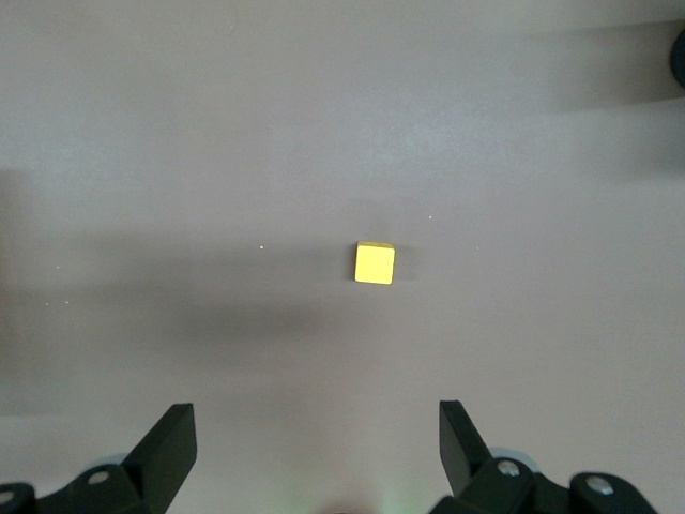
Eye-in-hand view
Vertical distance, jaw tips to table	446 mm
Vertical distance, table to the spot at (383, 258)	43 mm
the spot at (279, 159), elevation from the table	0 mm
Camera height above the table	595 mm
